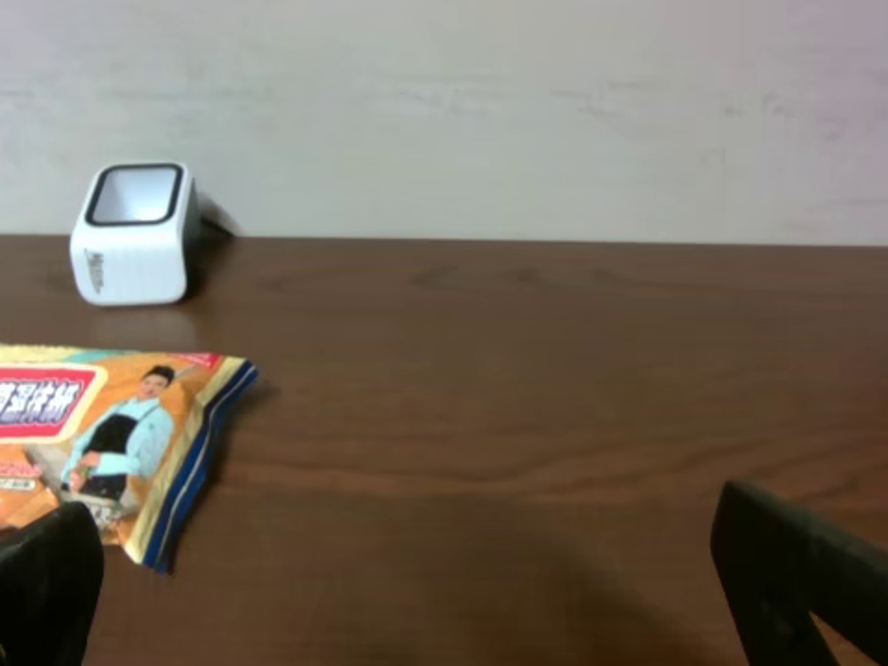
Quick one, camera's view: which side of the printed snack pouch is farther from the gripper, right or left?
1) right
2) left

2

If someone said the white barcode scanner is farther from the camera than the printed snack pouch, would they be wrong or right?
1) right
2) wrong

1

